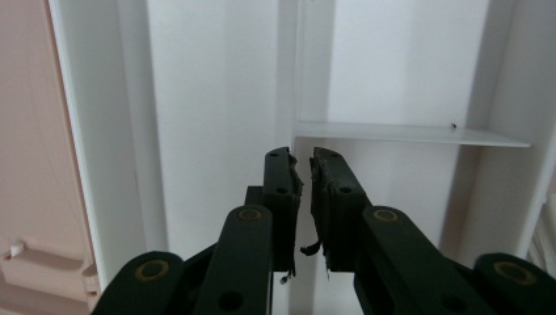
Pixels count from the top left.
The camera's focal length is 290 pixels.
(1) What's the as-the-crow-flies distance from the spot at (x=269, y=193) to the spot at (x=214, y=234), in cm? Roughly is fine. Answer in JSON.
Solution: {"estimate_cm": 14}
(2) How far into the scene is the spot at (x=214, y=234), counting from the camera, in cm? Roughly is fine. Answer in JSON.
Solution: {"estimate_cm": 20}
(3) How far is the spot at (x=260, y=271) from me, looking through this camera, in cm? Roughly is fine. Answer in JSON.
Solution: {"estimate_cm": 5}
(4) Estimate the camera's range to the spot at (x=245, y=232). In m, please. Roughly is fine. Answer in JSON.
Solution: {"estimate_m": 0.06}
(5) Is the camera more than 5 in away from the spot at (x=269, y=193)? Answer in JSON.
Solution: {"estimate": false}
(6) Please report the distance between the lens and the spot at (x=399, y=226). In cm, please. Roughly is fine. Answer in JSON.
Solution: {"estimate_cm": 6}
